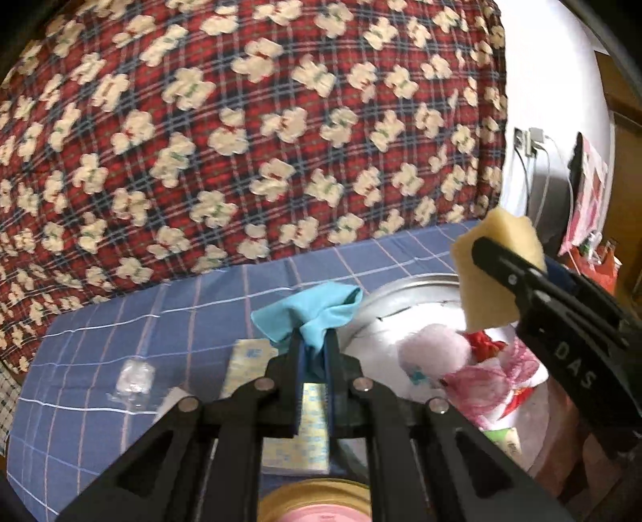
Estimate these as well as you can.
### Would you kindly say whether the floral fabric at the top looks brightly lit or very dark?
Brightly lit

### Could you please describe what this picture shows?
A black two-armed gripper holds a pale yellow sponge-like piece over a metal basin of pink, red and white items, beside a turquoise cloth on a blue checked surface, with red plaid floral fabric behind.

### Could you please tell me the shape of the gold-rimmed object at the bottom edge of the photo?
Round

### From the camera, how far is the crumpled turquoise cloth at (309, 313)? Tell me briefly.
Maybe 11 cm.

